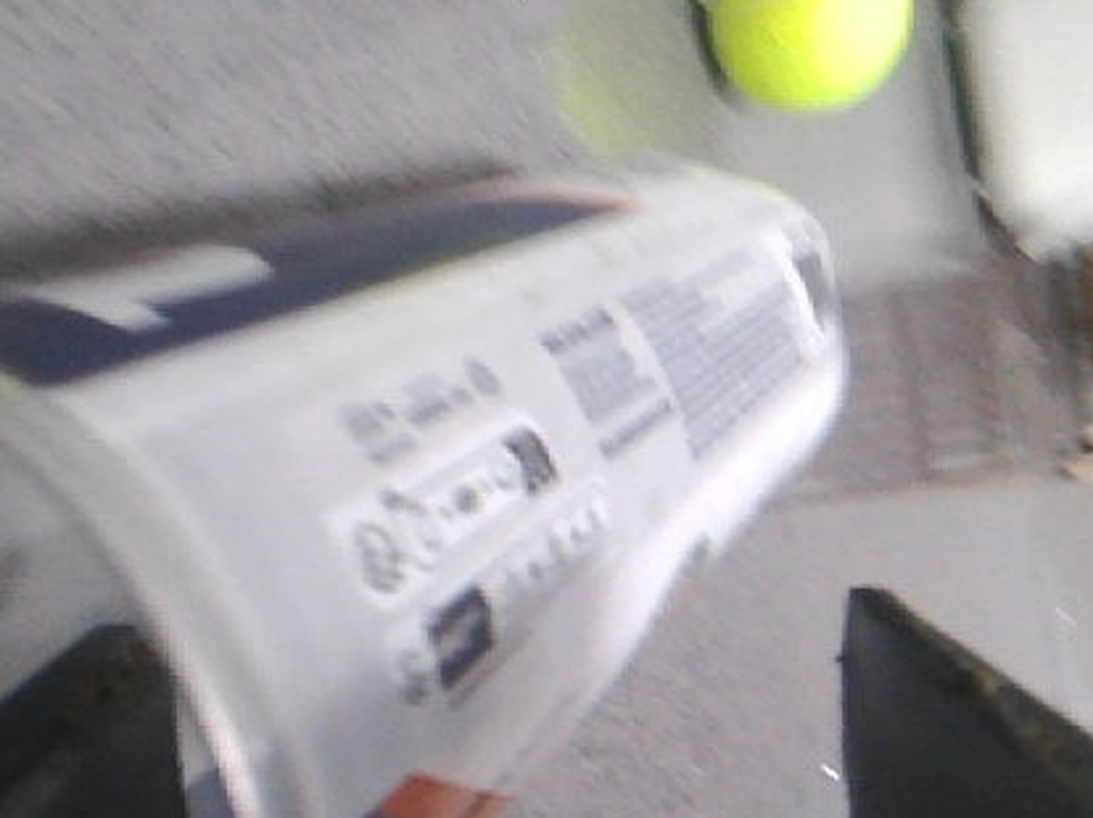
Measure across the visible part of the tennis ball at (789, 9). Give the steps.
Real span: about 6.5 cm
Edge pixels: (708, 9), (909, 9)
Span in the image = 909 - 708 = 201 px
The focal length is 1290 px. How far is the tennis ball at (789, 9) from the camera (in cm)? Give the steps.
Distance = focal length * real span / span in the image = 1290 * 6.5 / 201 = 41.7 cm
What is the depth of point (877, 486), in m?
0.52
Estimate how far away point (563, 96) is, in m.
0.33
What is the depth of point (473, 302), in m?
0.16
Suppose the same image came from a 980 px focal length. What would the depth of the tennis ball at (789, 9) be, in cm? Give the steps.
Distance = focal length * real span / span in the image = 980 * 6.5 / 201 = 31.7 cm
